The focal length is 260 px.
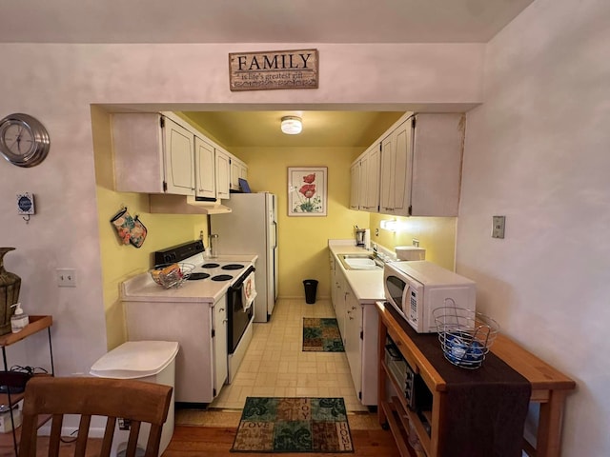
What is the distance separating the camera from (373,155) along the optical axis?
110 inches

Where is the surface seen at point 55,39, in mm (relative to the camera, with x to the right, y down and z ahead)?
(-1447, -1098, 1529)

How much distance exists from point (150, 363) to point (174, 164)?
135 centimetres

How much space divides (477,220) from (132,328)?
2.47 metres

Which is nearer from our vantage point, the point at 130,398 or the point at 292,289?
the point at 130,398

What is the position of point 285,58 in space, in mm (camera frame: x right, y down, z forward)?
(-114, -996, 1543)

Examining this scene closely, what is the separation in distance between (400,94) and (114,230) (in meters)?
2.05

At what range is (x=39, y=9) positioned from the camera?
128 centimetres

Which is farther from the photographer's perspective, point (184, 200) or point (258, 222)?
point (258, 222)

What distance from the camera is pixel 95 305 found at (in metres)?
1.73

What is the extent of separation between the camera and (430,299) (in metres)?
1.33

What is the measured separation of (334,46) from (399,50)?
0.38 meters

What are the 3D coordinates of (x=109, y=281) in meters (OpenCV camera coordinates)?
(-1.31, 0.35, 1.77)

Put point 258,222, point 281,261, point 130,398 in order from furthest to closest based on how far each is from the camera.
point 281,261 → point 258,222 → point 130,398

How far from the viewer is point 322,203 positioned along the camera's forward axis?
169 inches

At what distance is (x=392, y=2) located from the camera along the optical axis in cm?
122

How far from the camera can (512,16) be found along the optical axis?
4.29ft

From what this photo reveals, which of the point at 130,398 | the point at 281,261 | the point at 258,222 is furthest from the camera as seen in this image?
the point at 281,261

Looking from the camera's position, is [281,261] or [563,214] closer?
[563,214]

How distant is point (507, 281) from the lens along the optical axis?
1379 millimetres

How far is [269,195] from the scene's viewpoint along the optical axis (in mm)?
3447

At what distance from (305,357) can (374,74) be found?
2.53 meters

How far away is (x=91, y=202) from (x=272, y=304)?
2567 millimetres
